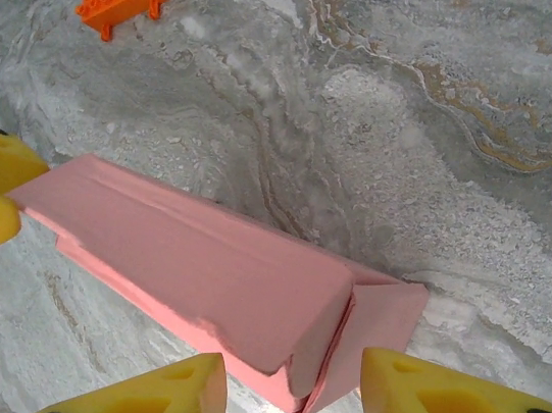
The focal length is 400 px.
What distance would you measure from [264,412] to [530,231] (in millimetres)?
177

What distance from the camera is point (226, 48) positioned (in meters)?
0.295

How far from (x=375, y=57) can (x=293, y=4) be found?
3.01 inches

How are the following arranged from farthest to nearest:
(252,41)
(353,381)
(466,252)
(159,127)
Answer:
(159,127) > (252,41) > (466,252) > (353,381)

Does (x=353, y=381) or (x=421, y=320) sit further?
(x=421, y=320)

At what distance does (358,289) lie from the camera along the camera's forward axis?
115mm

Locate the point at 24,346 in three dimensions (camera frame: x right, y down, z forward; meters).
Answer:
(-0.242, 0.135, 0.384)

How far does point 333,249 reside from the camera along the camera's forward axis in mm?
227

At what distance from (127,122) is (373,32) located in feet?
0.715

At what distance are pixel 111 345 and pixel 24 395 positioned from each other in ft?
0.443

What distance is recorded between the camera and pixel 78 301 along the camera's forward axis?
1.144ft

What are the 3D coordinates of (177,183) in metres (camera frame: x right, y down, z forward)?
(-0.074, -0.018, 0.303)

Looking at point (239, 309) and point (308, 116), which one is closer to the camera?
point (239, 309)

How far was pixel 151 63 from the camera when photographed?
0.339 metres

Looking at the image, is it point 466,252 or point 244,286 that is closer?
point 244,286

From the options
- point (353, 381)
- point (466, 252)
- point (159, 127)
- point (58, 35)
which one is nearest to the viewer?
point (353, 381)

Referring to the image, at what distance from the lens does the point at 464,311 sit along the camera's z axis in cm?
18.6

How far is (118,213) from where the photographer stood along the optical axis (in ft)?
0.501

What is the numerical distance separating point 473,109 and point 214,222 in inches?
5.66

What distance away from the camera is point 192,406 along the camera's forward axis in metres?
0.067

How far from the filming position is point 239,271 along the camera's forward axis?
0.394ft

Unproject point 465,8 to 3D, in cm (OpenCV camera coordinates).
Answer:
(9.9, -10.3, 20.6)

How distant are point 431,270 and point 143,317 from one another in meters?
0.214
